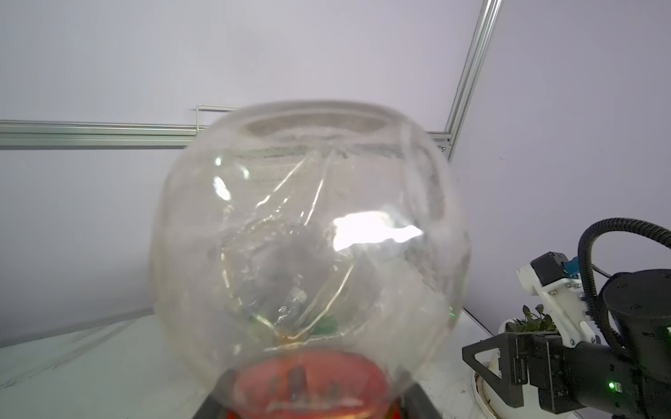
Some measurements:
viewer distance to point (24, 357) (cm): 53
sensor-to-point (629, 319) distance (cm): 24
point (130, 212) camera range (cm): 58
closer to camera (point (607, 187) vs point (189, 98)): point (189, 98)
camera depth of point (275, 45) (cm): 58
point (124, 378) distance from viewpoint (cm): 54
distance from point (607, 187) to point (130, 212) (cm): 96
3D dist point (275, 45) to point (629, 319) (cm): 61
